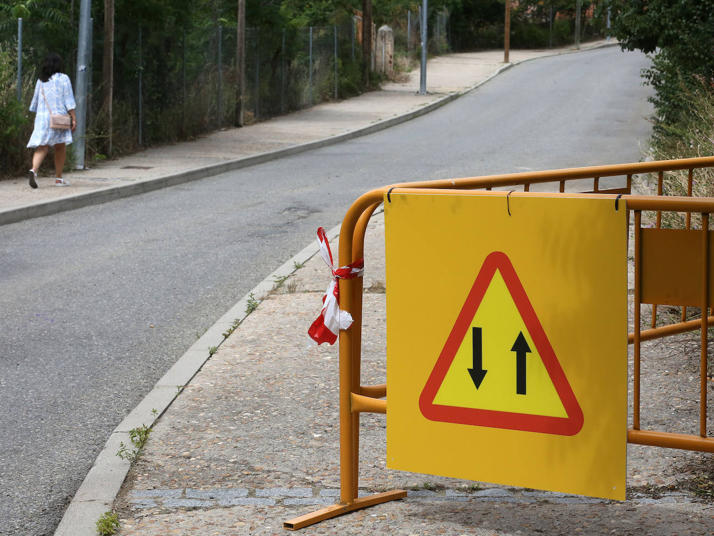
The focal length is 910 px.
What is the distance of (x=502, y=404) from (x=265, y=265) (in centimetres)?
598

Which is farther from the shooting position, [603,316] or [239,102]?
[239,102]

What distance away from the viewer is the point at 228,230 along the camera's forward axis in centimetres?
1089

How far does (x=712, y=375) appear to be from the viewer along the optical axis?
500 centimetres

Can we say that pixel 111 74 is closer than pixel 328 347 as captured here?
No

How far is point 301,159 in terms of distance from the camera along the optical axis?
1828 centimetres

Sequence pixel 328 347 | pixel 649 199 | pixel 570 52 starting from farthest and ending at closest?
pixel 570 52 > pixel 328 347 > pixel 649 199

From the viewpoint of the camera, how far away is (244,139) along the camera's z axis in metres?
20.6

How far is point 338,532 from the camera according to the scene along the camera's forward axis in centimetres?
353

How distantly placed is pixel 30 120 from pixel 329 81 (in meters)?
16.3

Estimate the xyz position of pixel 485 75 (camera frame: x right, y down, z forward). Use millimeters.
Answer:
(5498, -8211, 38957)

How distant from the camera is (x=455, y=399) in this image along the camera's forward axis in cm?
334

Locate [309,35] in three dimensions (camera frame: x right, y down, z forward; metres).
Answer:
(-1.49, -7.26, 28.50)

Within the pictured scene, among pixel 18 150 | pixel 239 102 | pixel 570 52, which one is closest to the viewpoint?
pixel 18 150

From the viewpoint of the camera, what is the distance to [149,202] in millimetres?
13212

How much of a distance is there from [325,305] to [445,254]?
643 mm

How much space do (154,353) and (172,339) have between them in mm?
367

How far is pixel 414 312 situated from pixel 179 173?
40.8ft

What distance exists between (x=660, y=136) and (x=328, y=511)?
1306 centimetres

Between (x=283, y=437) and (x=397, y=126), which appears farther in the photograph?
(x=397, y=126)

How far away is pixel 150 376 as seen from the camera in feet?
19.0

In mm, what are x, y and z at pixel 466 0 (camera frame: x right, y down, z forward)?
(6816, -16547, 56478)

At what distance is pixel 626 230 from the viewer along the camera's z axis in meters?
3.06
